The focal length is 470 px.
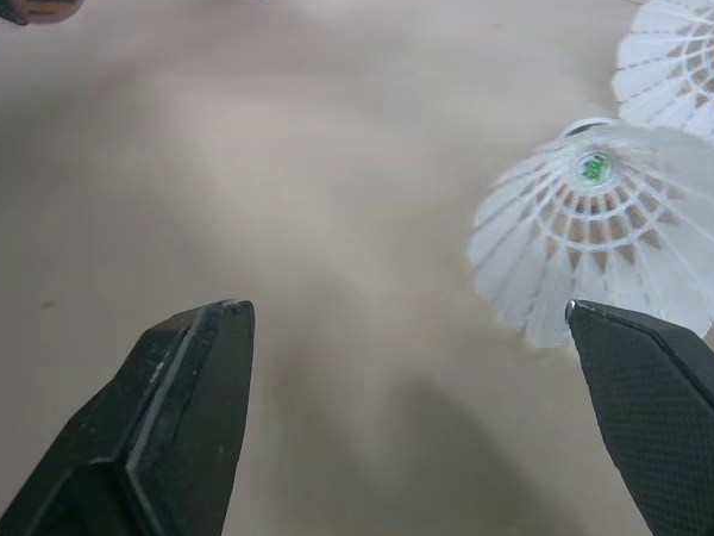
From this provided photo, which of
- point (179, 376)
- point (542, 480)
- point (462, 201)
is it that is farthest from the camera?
point (462, 201)

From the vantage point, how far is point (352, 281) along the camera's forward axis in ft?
0.490

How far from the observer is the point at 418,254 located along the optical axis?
154mm

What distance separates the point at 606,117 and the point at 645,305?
96mm

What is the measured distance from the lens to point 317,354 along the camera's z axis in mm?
132

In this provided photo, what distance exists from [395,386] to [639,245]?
84 mm

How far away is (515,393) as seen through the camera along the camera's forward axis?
0.379 feet

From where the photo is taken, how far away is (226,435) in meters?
0.076

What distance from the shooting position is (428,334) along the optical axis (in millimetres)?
134

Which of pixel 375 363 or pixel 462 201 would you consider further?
pixel 462 201

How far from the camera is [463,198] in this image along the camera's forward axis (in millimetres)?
169

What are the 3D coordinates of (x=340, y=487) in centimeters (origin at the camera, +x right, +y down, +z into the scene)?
(-0.4, 5.0, 10.5)

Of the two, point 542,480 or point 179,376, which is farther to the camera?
point 542,480

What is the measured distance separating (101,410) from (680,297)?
138mm

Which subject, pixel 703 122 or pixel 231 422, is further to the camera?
pixel 703 122

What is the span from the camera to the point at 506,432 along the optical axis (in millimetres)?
108

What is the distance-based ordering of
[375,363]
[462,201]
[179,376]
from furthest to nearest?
[462,201] > [375,363] > [179,376]

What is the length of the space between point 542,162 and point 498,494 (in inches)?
4.34

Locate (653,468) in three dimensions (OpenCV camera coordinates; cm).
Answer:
(4.6, 3.1, 7.1)

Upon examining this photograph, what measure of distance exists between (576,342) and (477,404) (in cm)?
3.1

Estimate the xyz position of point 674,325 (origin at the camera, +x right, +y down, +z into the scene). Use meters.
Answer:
(0.052, 0.010, 0.076)

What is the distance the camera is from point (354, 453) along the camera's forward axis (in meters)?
0.111
